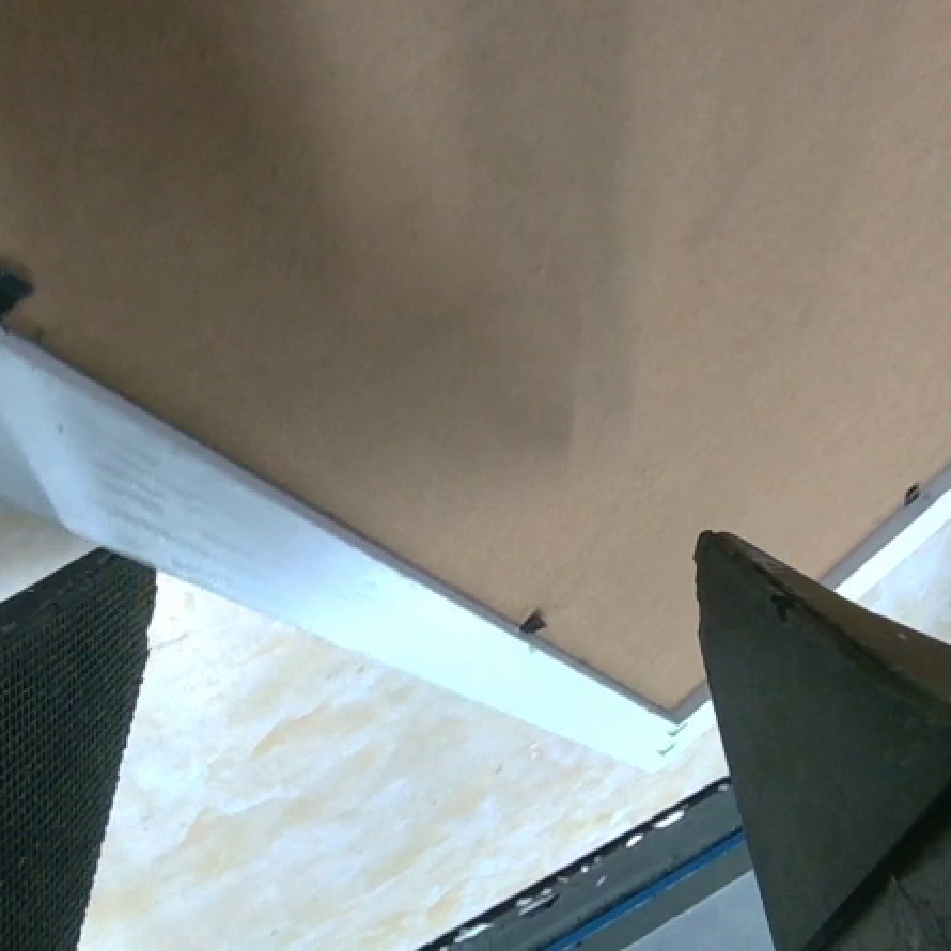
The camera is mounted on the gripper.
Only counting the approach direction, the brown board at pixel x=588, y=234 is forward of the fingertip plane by 3.5 centimetres.
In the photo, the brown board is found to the right of the gripper.
